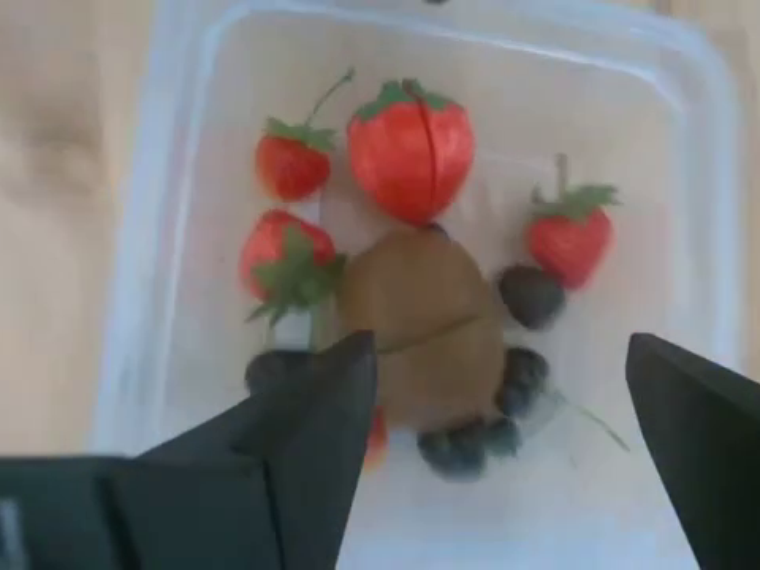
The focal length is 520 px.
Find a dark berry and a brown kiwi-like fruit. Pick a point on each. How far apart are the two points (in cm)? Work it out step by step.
Dark berry: pixel (532, 292), depth ≈ 20.3 cm
Brown kiwi-like fruit: pixel (415, 295), depth ≈ 16.8 cm
Gap across the image ≈ 4.3 cm
Depth gap = 20.3 − 16.8 = 3.5 cm
Total distance = √(gap across the image² + depth gap²) = √(4.3² + 3.5²) = 5.5 cm
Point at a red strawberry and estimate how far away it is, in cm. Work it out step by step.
Pixel: (288, 263)
Opposite edges: (266, 314), (310, 224)
Apparent size = √((310 − 266)² + (314 − 224)²) = 100 px
Physical size ≈ 3.8 cm
Depth = focal length × physical size / apparent size = 520 × 3.8 / 100 = 19.8 cm
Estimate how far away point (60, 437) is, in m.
0.174
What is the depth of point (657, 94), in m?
0.238
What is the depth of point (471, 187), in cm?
21.5
